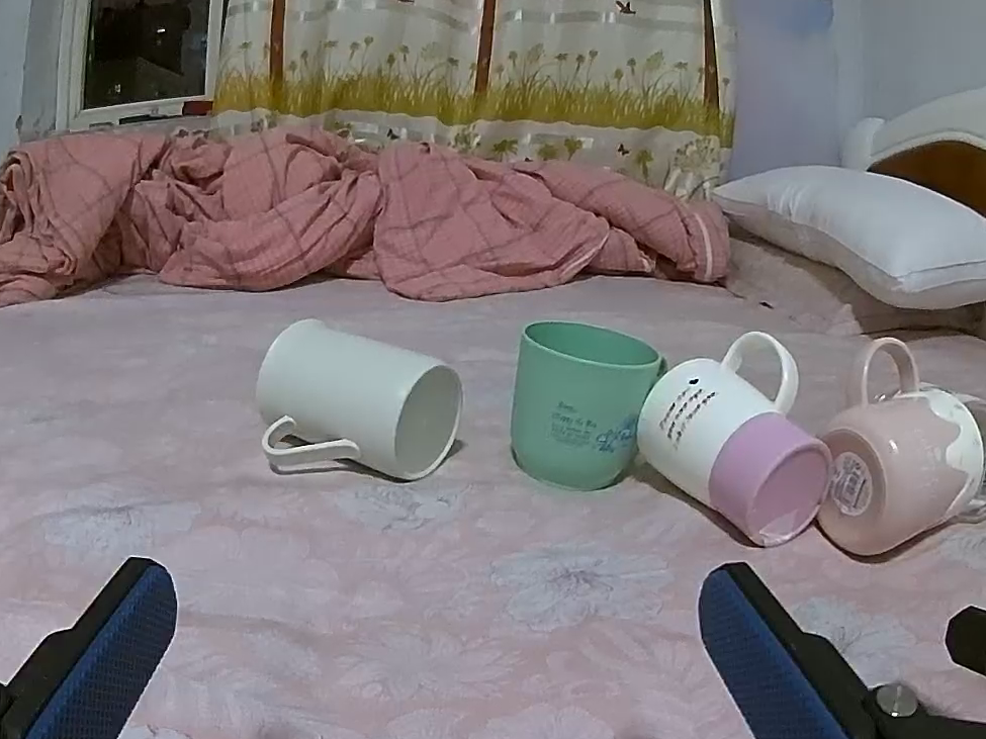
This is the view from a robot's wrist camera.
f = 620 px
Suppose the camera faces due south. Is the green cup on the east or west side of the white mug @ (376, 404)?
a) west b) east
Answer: a
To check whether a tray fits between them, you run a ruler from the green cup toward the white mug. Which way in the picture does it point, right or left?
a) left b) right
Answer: a
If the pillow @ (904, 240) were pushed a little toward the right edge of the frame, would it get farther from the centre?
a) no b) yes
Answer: b
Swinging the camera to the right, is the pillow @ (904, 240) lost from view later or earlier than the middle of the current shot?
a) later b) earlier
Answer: a
